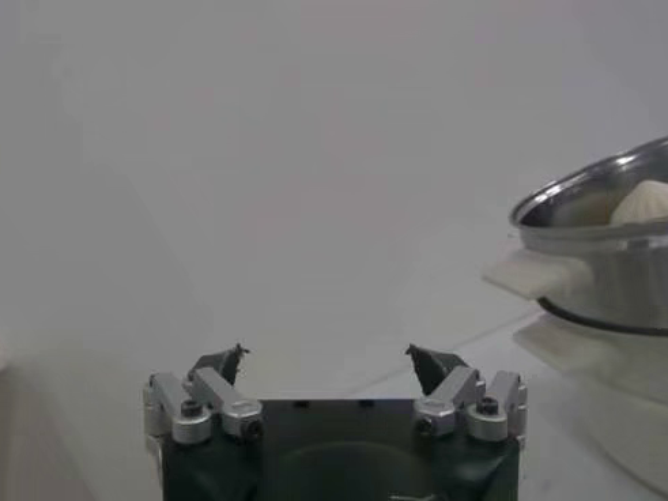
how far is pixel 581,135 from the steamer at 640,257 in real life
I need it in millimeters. 457 mm
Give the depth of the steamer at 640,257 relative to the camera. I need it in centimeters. 28.1 cm
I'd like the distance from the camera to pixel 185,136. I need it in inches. 23.4 in
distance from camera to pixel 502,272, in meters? 0.365 m
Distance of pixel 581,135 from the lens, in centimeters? 66.9 cm
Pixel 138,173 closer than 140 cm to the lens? Yes
